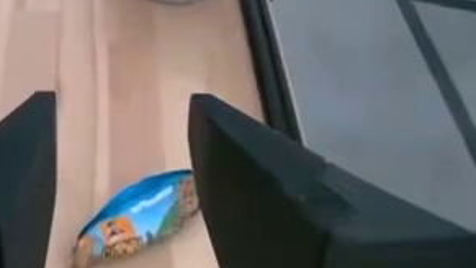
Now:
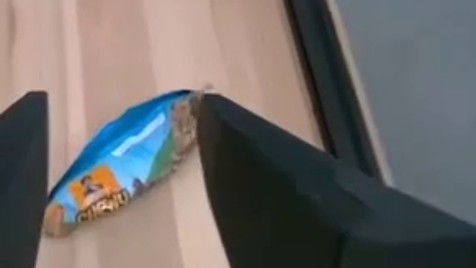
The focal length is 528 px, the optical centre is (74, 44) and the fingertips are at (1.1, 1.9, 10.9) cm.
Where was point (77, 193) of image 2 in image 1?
[105, 232]
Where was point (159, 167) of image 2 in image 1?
[166, 226]
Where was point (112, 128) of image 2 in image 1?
[131, 190]
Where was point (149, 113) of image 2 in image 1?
[161, 184]
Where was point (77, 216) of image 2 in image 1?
[103, 250]
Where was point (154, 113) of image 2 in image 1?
[165, 185]
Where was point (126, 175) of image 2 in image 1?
[141, 227]
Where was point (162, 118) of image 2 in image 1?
[171, 189]
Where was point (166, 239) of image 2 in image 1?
out of view
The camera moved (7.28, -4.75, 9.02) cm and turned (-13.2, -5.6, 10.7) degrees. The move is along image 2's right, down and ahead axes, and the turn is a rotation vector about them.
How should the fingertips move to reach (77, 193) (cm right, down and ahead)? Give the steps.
In image 1: (105, 232)
Lens distortion: small
Corrected for the turn = (105, 232) rotated by (13.2, 5.6, -10.7) degrees = (176, 92)
Disparity in y = 92 - 193 = -101 px
Pixels from centre = 92 - 44 = 48 px
Depth = (focal length × move down - pixels from centre × move ahead) / disparity = (528 × (-4.75) - 48 × 9.02) / (-101) = (-2508 - 432.96) / (-101) = -2940.96 / (-101) = 29.1 cm
Right of the camera = (x - centre x) × depth / focal length = (77 - 74) × 29.1 / 528 = 0.2 cm
Down from the camera = (y - centre y) × depth / focal length = (193 - 44) × 29.1 / 528 = 8.2 cm
From the fingertips = (right, down, depth) - fingertips = (0.2, 8.2, 29.1) - (1.1, 1.9, 10.9) = (-0.9, 6.3, 18.2) cm
Would the fingertips close on that exact spot? no
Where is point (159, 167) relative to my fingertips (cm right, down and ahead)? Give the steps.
In image 1: (166, 226)
Lens distortion: small
Corrected for the turn = (166, 226) rotated by (13.2, 5.6, -10.7) degrees = (235, 77)
Disparity in y = 77 - 167 = -90 px
Pixels from centre = 77 - 44 = 33 px
Depth = (focal length × move down - pixels from centre × move ahead) / disparity = (528 × (-4.75) - 33 × 9.02) / (-90) = (-2508 - 297.66) / (-90) = -2805.66 / (-90) = 31.2 cm
Right of the camera = (x - centre x) × depth / focal length = (159 - 74) × 31.2 / 528 = 5.0 cm
Down from the camera = (y - centre y) × depth / focal length = (167 - 44) × 31.2 / 528 = 7.3 cm
From the fingertips = (right, down, depth) - fingertips = (5.0, 7.3, 31.2) - (1.1, 1.9, 10.9) = (3.9, 5.4, 20.3) cm
Would the fingertips close on that exact spot? no
